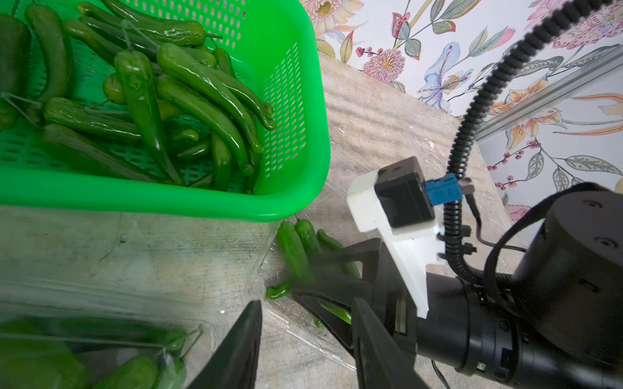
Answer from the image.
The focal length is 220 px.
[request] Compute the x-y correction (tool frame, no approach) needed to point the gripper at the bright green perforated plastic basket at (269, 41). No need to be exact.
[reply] Left 47 mm / up 119 mm.
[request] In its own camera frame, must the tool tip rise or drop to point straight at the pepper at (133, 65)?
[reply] Up.
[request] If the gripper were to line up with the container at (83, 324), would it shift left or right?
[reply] Left.
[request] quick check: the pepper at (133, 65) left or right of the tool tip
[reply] Left.
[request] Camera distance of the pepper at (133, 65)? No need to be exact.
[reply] Around 158 mm.
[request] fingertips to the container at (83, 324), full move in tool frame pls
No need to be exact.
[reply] Left 153 mm / down 56 mm / forward 31 mm.
